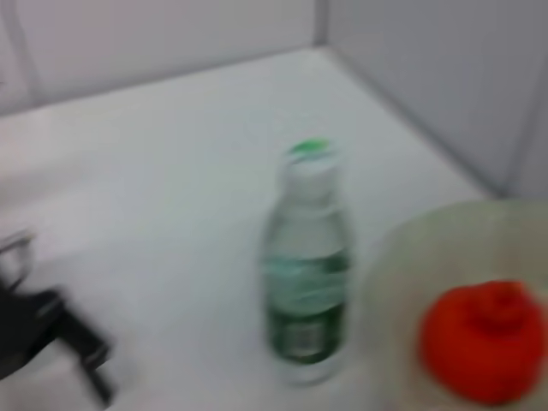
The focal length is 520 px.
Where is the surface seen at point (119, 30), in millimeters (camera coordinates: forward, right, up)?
(677, -207, 228)

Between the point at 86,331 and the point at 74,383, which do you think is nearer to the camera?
the point at 86,331

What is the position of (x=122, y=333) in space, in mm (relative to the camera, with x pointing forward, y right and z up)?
(412, -124, -100)

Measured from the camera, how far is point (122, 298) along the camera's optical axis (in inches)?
17.24

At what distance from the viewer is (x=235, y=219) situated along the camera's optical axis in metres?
0.504

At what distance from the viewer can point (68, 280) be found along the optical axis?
455 millimetres

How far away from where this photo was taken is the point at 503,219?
0.410m

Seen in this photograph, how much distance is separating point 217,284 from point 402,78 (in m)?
0.352

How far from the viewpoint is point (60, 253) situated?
1.575ft

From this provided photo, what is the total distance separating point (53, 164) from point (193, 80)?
0.230 m

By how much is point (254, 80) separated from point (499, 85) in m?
0.335

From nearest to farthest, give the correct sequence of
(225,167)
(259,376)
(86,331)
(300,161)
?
(300,161)
(86,331)
(259,376)
(225,167)

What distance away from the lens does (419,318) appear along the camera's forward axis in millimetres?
392

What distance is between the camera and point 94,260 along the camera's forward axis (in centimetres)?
47.2

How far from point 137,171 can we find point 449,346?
373mm

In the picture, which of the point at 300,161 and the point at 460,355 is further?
the point at 460,355

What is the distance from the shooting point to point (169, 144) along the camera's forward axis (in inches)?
23.89

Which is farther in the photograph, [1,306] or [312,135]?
[312,135]

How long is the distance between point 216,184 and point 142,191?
0.077 metres

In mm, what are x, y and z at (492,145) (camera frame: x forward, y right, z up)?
(516, 210, 60)

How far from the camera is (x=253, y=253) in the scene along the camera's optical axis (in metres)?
0.470

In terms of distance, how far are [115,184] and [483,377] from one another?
399mm

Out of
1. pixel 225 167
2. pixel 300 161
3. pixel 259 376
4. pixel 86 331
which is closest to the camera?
pixel 300 161
